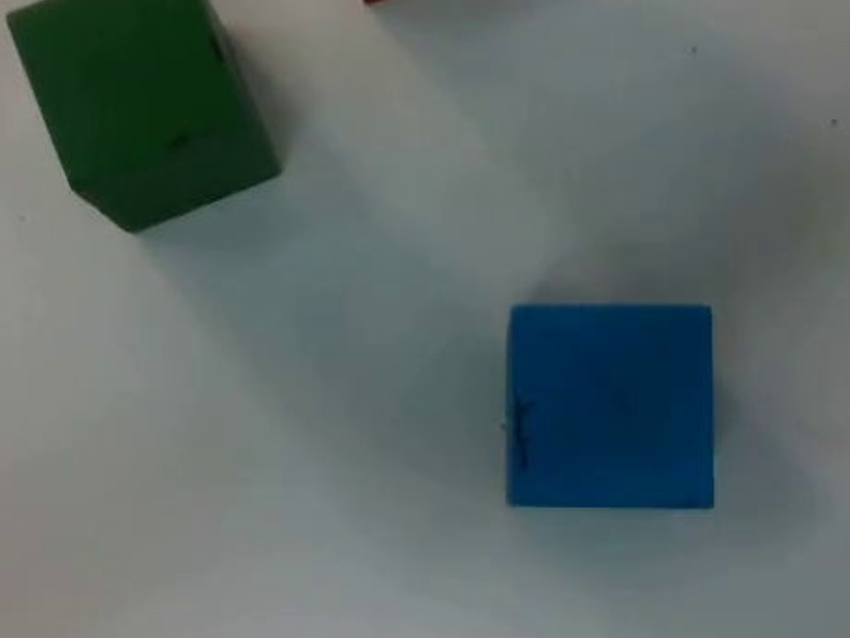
(1) Cropping steadily from the left border, which object starts losing pixels first: the blue cube located at (610, 383) or the green cube located at (159, 135)?
Solution: the green cube
(2) If a hook dragged the green cube located at (159, 135) horizontally until it reached the nearer side edge of the picture, would it move right or left?
Solution: left
(3) To slide the blue cube located at (610, 383) toward the centre of the photo, which side of it should I push, left or right?
Solution: right
(4) Sweeping upward from the bottom border of the picture, would the blue cube located at (610, 383) be reached after the green cube located at (159, 135)?
Solution: no
